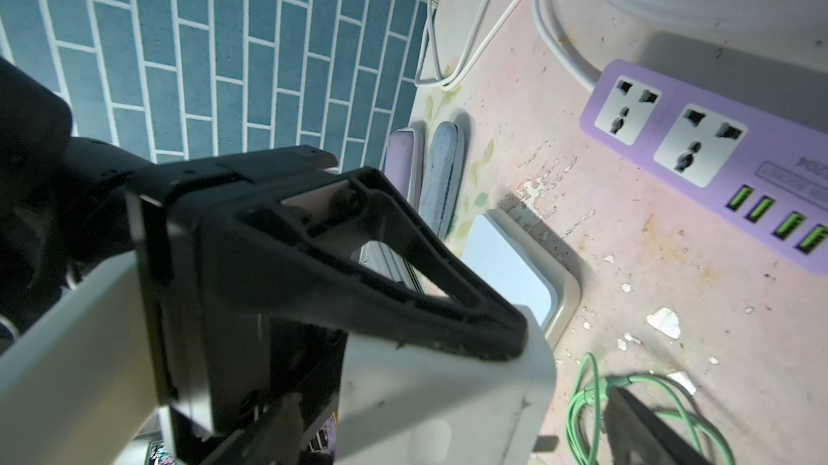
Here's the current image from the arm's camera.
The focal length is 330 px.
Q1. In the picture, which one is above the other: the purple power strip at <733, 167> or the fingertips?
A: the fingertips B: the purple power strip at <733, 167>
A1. B

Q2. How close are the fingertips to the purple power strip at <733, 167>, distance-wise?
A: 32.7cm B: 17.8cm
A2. B

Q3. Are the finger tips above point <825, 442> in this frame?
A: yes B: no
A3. A

